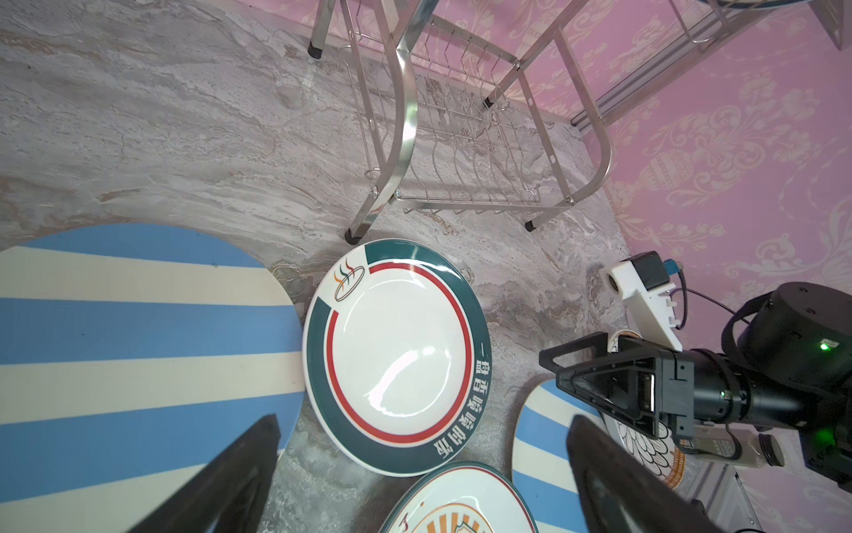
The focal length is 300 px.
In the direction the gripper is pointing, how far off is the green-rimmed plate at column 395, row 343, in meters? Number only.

0.173

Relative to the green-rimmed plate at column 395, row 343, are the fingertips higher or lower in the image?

Lower

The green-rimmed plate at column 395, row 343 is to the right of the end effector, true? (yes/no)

No

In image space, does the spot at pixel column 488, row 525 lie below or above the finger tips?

Below

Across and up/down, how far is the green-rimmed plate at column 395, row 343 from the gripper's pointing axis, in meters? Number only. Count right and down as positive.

-0.025, 0.115

